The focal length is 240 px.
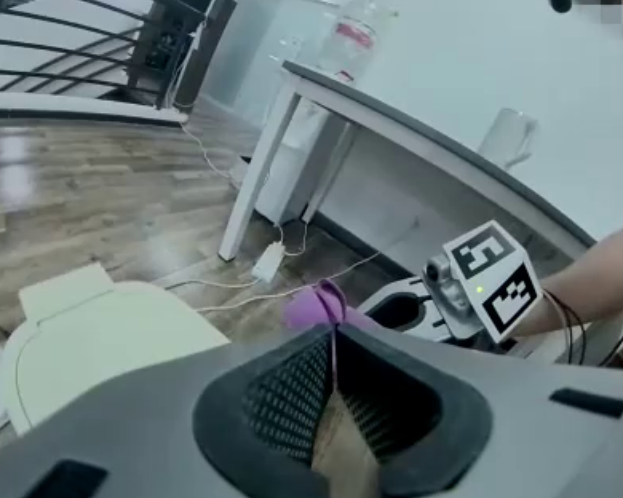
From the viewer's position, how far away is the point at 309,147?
109.3cm

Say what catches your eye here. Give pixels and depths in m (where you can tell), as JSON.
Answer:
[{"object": "bin", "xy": [93, 342]}, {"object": "white table", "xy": [347, 112], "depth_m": 0.566}]

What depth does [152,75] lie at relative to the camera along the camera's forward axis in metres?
2.243

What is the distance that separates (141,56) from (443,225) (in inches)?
142.59

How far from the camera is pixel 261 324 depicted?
30.74 inches

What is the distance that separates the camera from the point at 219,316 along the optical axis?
731 millimetres

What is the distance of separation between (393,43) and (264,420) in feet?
4.824

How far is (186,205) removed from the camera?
1.091 m

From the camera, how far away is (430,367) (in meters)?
0.069

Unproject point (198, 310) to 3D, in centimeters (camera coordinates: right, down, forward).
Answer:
(-33.9, 19.2, 71.1)

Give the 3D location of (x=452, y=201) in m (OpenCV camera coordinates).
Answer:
(0.752, -0.234, 1.146)

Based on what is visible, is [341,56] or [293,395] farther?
[341,56]

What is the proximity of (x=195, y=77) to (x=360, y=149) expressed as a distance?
5.633 feet

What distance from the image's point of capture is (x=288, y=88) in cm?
61.0

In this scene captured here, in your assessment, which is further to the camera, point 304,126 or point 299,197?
point 299,197

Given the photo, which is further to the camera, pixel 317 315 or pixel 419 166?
pixel 419 166

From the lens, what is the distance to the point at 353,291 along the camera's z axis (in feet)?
3.793

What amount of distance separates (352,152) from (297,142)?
36.2cm
